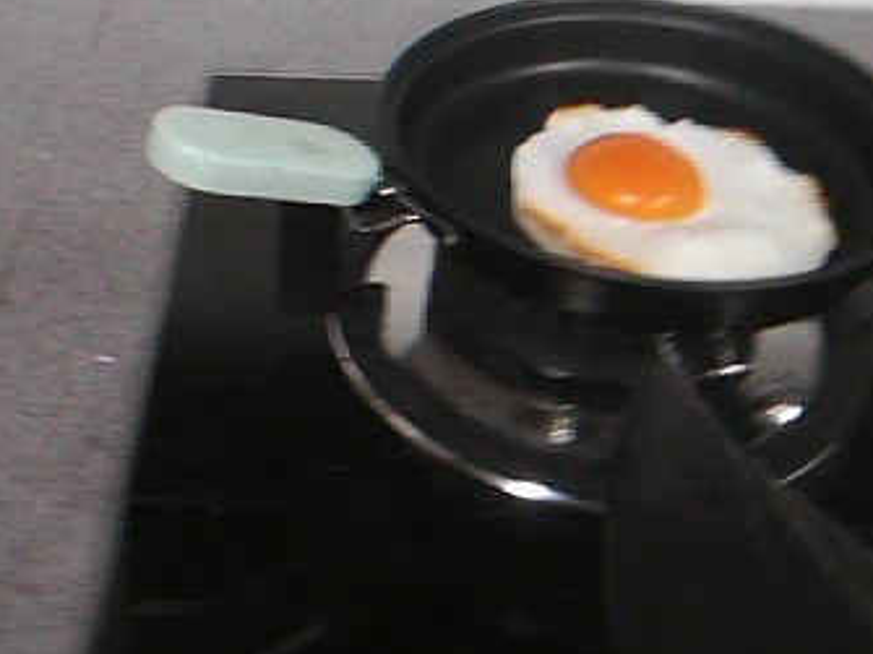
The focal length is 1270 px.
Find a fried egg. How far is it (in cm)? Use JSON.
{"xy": [629, 191], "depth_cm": 37.8}
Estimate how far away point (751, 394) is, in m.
0.40
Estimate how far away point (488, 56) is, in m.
0.45
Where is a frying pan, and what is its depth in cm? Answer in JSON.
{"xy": [472, 89], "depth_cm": 44.2}
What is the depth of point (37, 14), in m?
0.63
